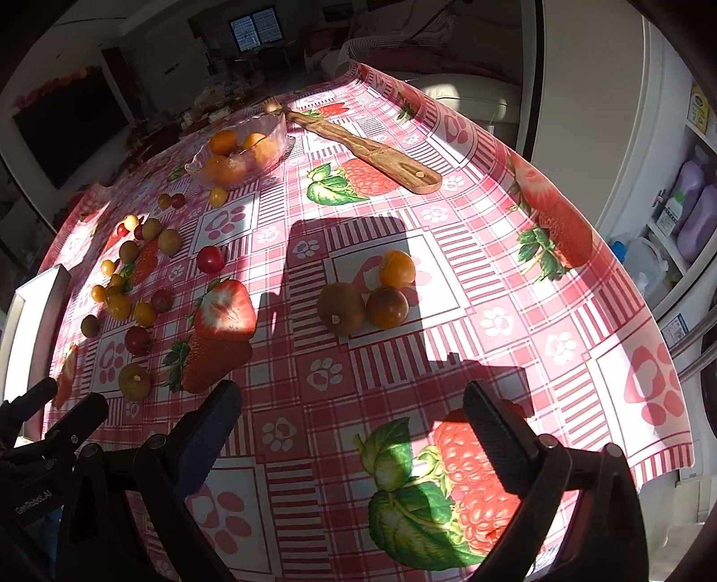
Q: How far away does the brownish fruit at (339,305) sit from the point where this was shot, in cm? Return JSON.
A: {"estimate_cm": 14.1}
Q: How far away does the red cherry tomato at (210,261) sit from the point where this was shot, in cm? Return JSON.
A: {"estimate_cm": 18.6}
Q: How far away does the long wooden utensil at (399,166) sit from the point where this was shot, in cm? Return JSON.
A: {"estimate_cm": 21.3}
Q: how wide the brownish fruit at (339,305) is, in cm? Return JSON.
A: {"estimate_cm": 2.5}
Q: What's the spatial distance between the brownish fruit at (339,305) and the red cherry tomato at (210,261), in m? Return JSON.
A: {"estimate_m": 0.115}
